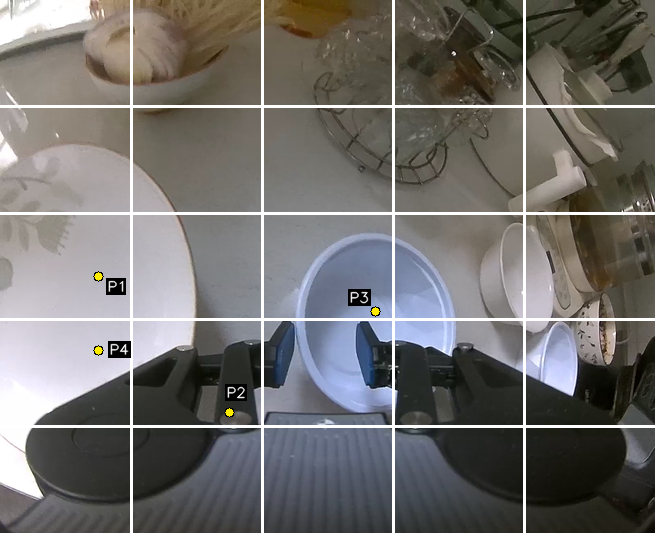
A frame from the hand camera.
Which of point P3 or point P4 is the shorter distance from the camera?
point P4
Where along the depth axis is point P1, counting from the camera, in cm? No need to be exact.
16 cm
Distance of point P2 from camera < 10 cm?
yep
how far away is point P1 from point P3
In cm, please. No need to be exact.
19 cm
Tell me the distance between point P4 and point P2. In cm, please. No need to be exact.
15 cm
